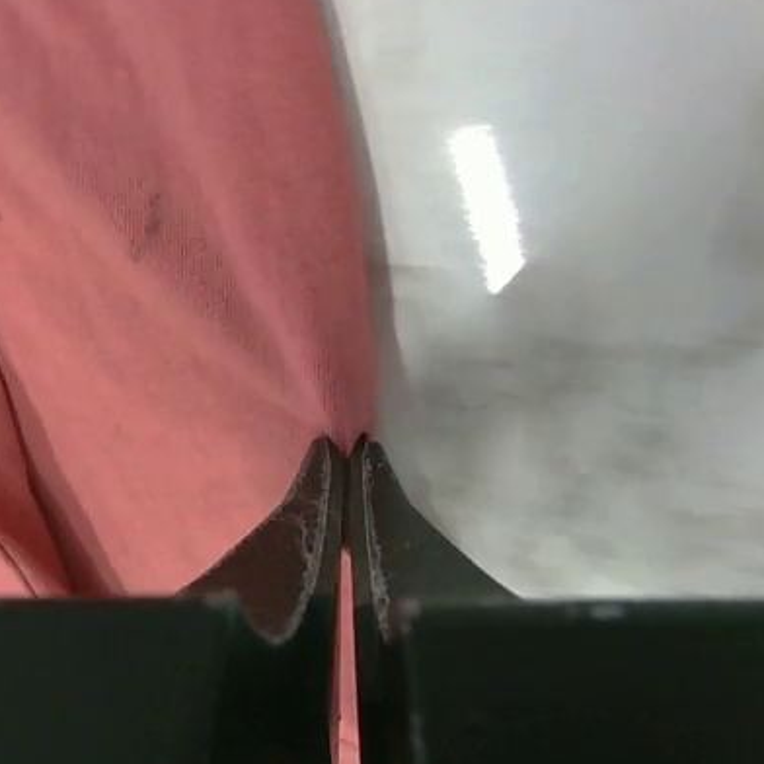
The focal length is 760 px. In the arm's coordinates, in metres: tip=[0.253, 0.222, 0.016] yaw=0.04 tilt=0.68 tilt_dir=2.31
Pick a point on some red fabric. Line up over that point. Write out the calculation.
Red fabric: pixel (57, 330)
Spot straight below the gripper: (355, 450)
Offset right in the picture: about -0.073 m
Offset up in the picture: about 0.015 m
Picture right, in the arm's axes = (cos(yaw), sin(yaw)) = (cos(0.04), sin(0.04)) = (0.999, 0.040)
Picture up, in the arm's axes = (-sin(yaw), cos(yaw)) = (-0.040, 0.999)
Move = offset right * picture right + offset up * picture up = -0.073 * (0.999, 0.040) + 0.015 * (-0.040, 0.999) = (-0.074, 0.012) m
New position = tip + move = (0.253, 0.222) + (-0.074, 0.012) = (0.179, 0.234) m
Distance to move = sqrt((-0.074)^2 + 0.012^2) = 0.075 m
Lined up to begin with (within 0.02 m)? 0.075 >= 0.02, so no
